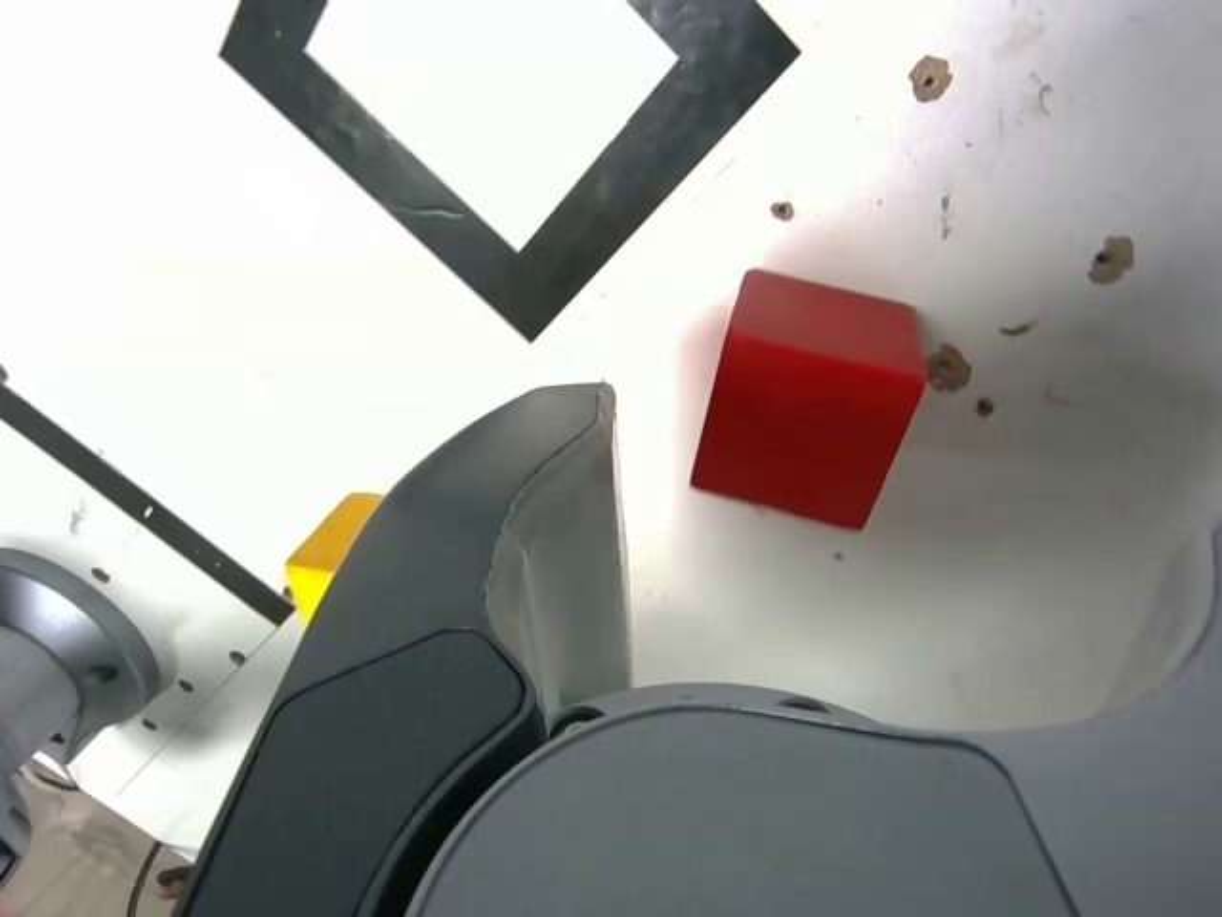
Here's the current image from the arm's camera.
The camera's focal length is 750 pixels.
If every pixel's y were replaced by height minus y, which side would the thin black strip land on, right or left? Left
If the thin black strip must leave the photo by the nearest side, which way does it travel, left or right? Left
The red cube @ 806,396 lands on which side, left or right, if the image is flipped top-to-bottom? Right
